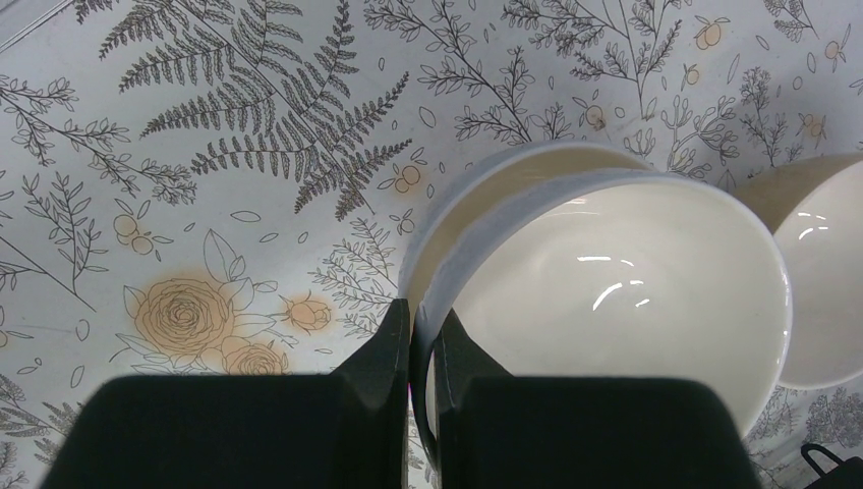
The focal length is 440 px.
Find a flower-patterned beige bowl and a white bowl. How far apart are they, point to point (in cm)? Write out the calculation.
Flower-patterned beige bowl: pixel (804, 196), depth ≈ 17.7 cm
White bowl: pixel (610, 275), depth ≈ 16.7 cm
Gap in the image plane ≈ 9.0 cm
Depth gap = 17.7 - 16.7 = 1.0 cm
Straight-line distance = √(gap in the image plane² + depth gap²) = √(9.0² + 1.0²) = 9.1 cm
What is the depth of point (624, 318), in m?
0.170
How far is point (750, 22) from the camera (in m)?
0.213
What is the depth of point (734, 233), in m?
0.141
